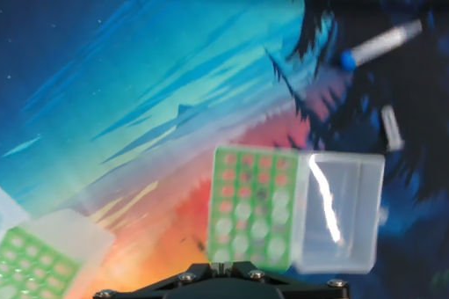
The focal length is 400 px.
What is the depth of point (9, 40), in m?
0.542
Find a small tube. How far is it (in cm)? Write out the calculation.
Position in the image: (381, 44)
Endpoints: (341, 64), (421, 24)
Size in the image = sqrt((421 - 341)**2 + (64 - 24)**2) = 89 px
Actual size ~ 11.1 cm
Distance from the camera = focal length * actual size / size in the image = 400 * 11.1 / 89 = 49.9 cm
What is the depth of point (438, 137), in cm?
51.4
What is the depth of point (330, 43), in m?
0.512
